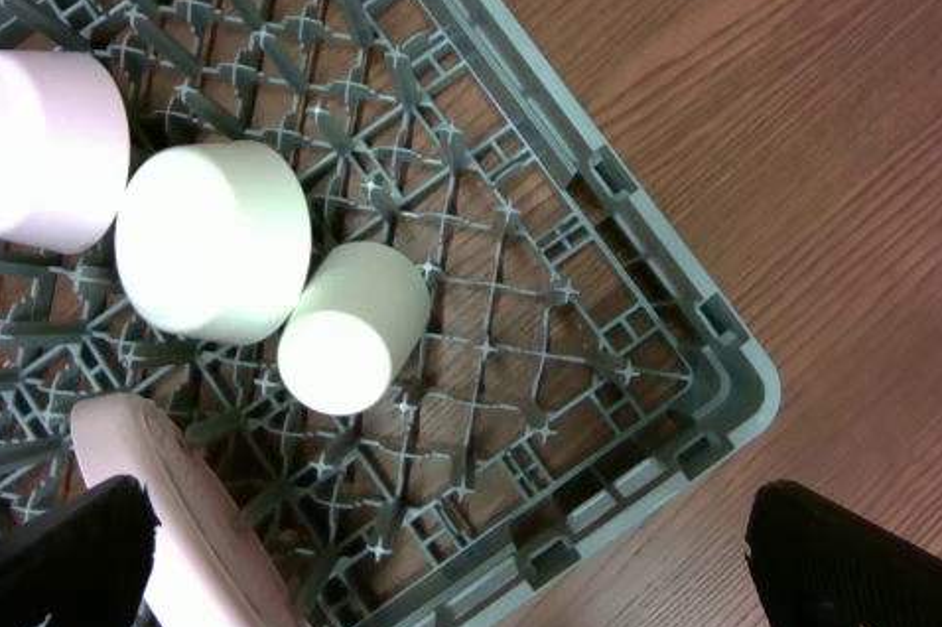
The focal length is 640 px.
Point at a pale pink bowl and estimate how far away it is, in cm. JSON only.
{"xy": [32, 121], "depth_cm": 32.5}
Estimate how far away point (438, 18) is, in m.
0.41
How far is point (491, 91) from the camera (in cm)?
41.4
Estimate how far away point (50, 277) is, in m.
0.42
